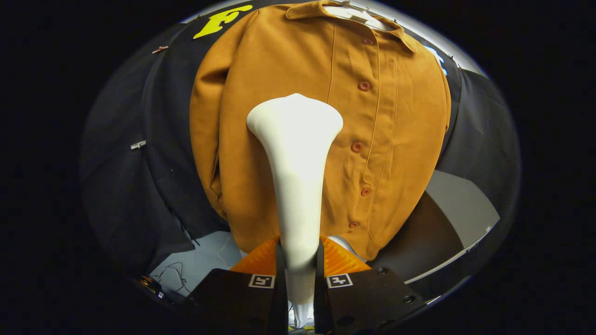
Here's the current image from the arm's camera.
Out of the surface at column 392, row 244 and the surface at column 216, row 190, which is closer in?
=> the surface at column 216, row 190
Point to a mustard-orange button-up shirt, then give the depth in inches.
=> column 260, row 93, 5.4 inches
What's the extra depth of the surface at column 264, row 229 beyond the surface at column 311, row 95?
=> 3.2 inches
